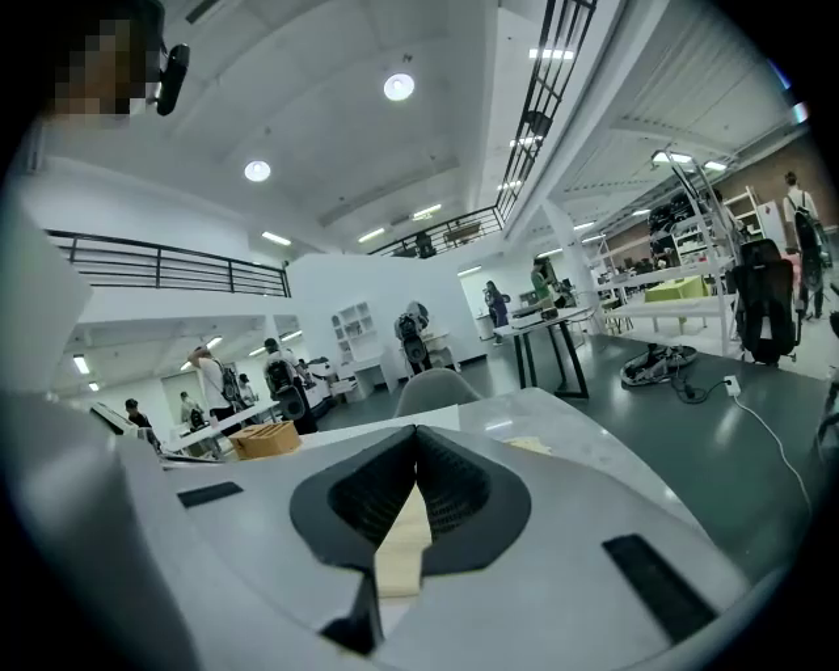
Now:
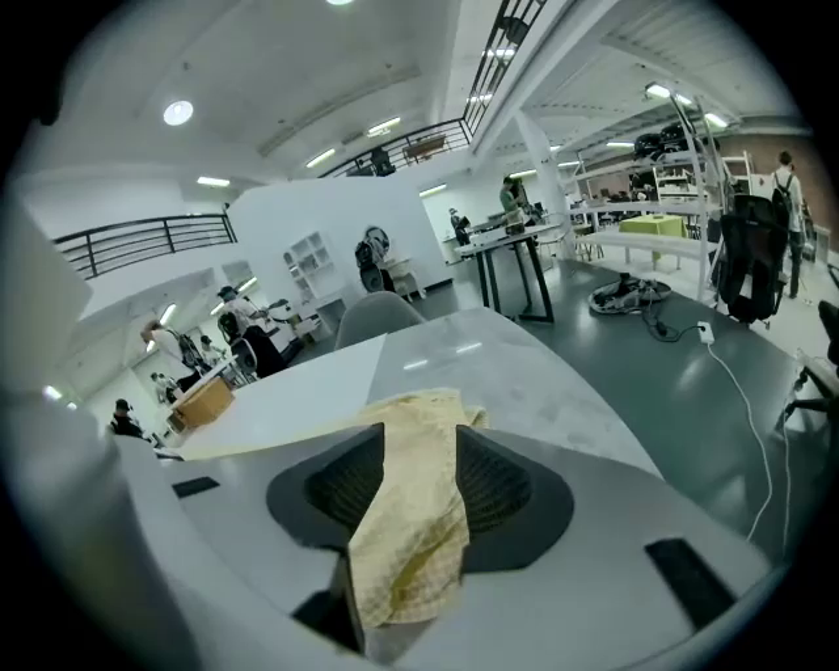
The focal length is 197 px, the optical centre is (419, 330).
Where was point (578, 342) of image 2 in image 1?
[614, 415]
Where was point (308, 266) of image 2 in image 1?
[353, 331]
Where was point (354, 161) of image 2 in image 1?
[401, 242]
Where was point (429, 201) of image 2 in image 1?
[465, 280]
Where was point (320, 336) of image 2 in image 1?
[354, 397]
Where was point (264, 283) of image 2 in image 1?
[308, 339]
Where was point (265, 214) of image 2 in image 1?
[320, 278]
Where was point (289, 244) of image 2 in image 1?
[338, 309]
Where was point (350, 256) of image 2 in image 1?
[392, 326]
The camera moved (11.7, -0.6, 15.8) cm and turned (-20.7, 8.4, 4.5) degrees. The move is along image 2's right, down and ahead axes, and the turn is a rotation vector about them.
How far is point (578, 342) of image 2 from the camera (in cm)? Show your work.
In image 1: (614, 415)
Lens distortion: too large to triangulate
Depth by eye ≈ 112.7 cm
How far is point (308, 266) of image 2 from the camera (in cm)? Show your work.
In image 1: (353, 331)
Lens distortion: too large to triangulate
Depth by eye ≈ 347.8 cm
